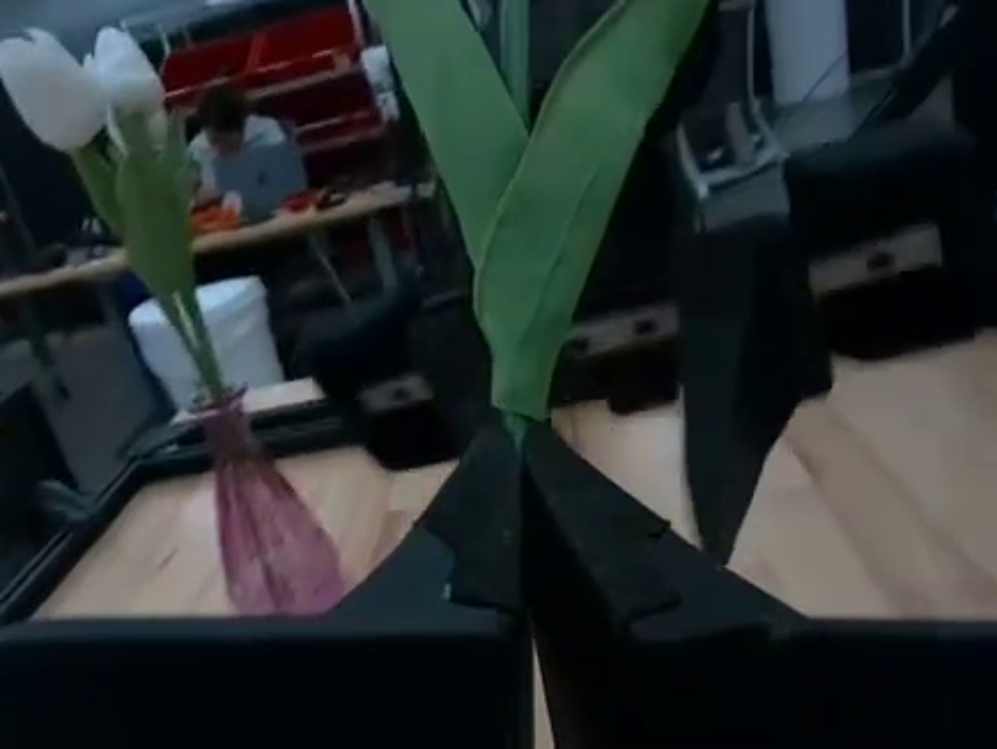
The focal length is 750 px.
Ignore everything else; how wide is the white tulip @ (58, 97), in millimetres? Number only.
31

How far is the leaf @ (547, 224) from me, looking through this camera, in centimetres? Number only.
11.8

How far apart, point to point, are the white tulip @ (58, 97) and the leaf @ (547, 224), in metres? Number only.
0.271

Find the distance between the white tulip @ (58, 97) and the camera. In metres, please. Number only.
0.304

